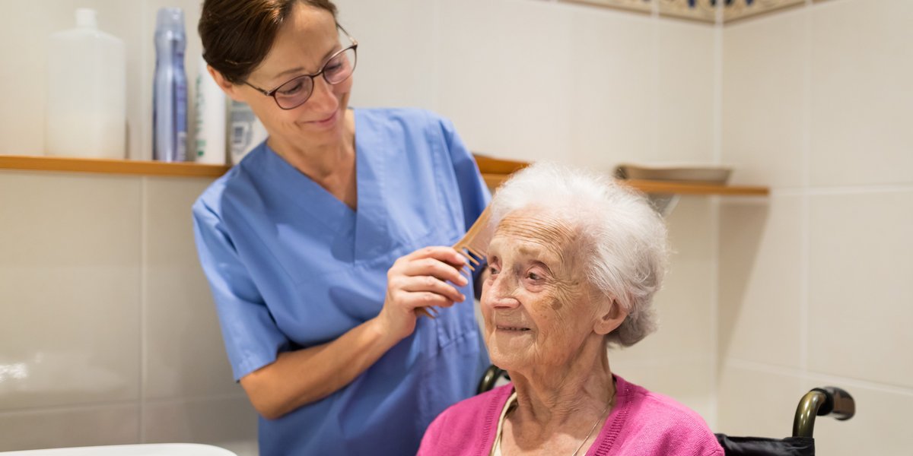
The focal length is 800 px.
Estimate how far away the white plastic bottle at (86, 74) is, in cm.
162.7
